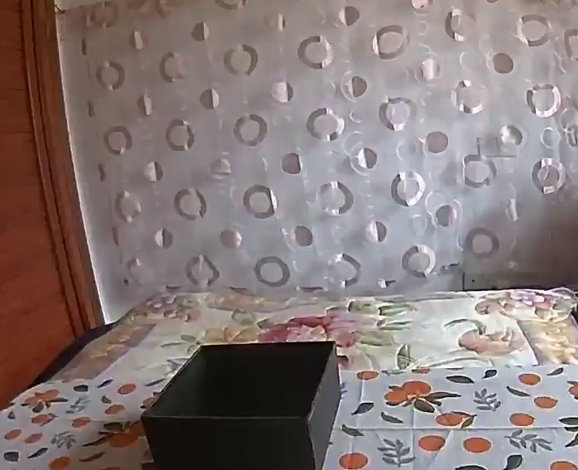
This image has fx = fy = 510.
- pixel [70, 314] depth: 1.4m.
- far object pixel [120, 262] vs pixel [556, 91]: Pixel [120, 262].
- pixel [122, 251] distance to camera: 2.4m.
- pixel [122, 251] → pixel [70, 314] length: 1.0m.
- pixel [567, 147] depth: 1.9m.
